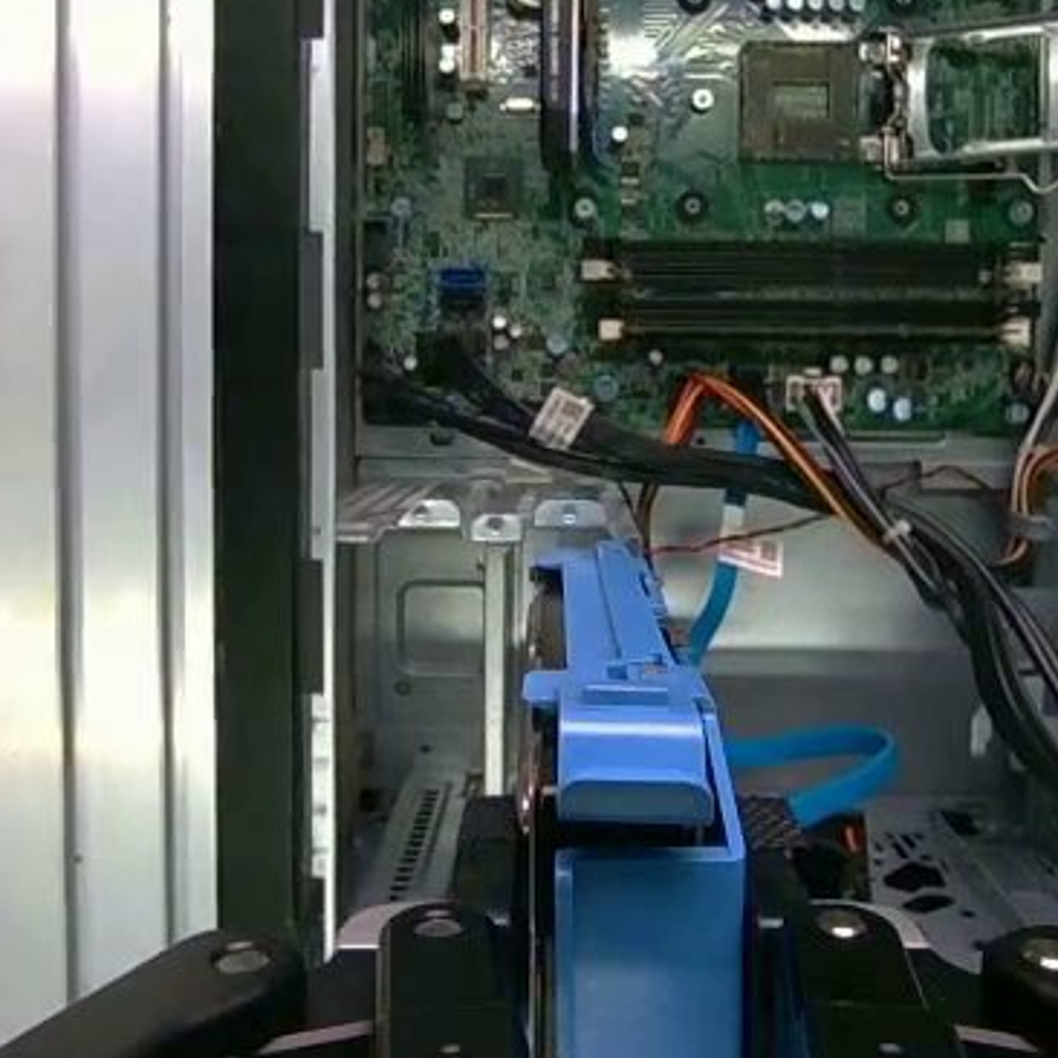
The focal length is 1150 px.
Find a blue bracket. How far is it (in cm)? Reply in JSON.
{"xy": [651, 842], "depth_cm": 13.1}
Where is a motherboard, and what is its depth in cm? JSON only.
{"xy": [651, 166], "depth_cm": 41.3}
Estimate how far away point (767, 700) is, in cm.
43.8
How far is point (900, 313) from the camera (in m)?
0.406
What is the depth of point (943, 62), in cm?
40.8
